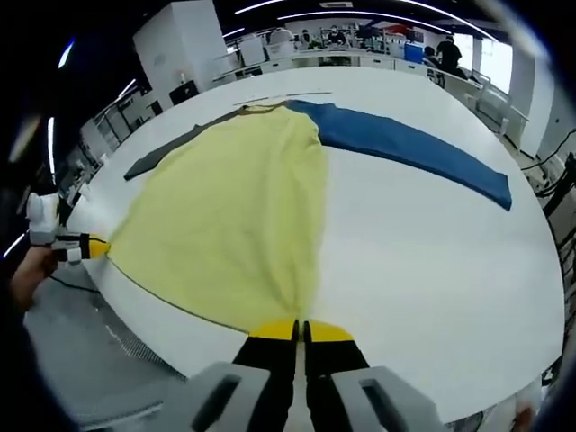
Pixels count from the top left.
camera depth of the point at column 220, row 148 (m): 0.277
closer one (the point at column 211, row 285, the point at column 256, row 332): point at column 256, row 332
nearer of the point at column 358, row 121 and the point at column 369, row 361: point at column 369, row 361
